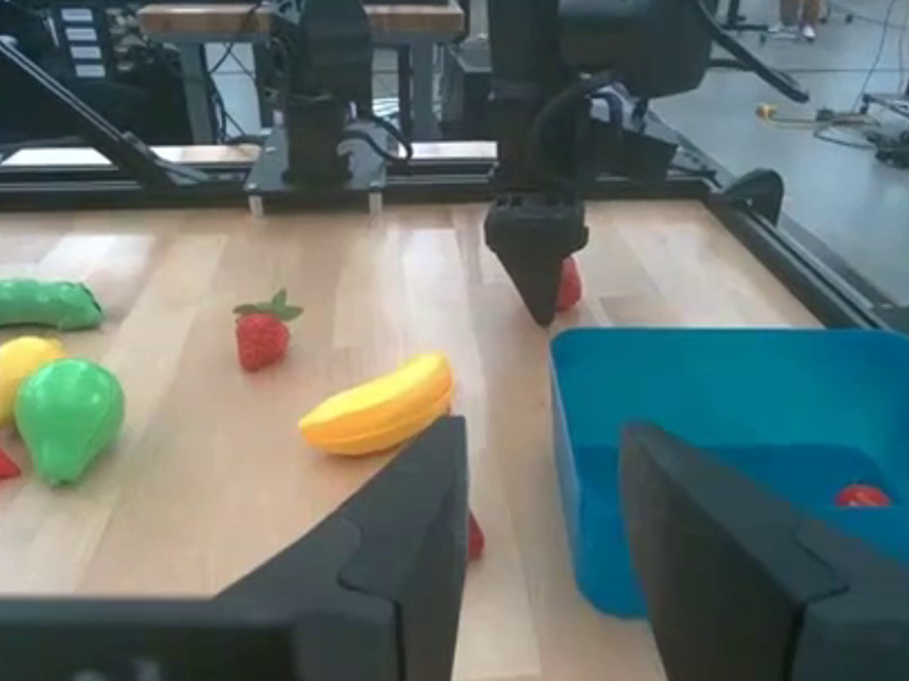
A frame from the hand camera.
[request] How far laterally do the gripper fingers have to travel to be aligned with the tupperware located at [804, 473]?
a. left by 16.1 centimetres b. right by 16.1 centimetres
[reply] b
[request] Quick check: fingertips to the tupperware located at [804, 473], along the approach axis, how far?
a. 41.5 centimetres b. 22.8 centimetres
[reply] b
